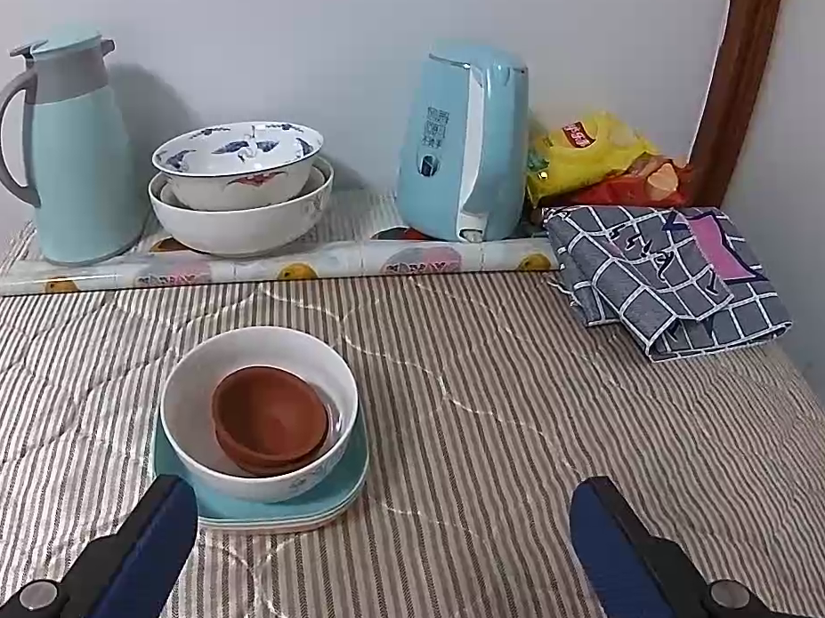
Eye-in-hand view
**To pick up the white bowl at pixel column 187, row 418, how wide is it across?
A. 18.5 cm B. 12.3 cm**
B.

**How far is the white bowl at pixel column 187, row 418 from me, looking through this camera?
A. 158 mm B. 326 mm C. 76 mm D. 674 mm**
B.

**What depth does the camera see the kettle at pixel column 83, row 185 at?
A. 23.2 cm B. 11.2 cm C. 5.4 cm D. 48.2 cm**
D.

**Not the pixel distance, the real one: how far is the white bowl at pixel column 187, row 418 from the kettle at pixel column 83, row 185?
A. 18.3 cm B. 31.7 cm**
B.

